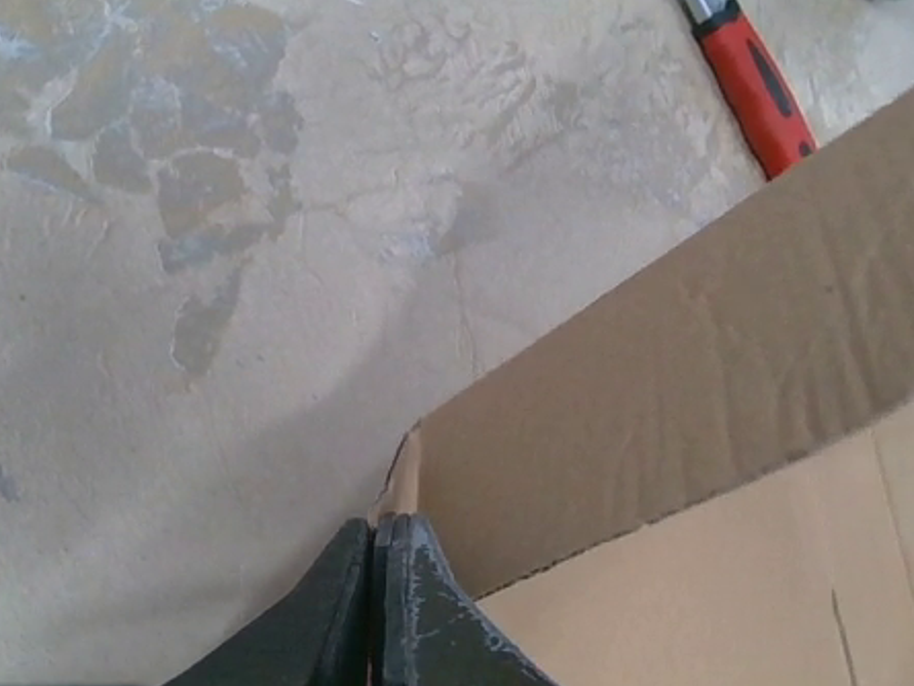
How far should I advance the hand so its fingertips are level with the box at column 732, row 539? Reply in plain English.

Along where the gripper points, the separation between its tips and the box at column 732, row 539 is 4.0 in.

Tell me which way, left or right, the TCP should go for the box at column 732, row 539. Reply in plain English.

The box at column 732, row 539 lies to the gripper's right.

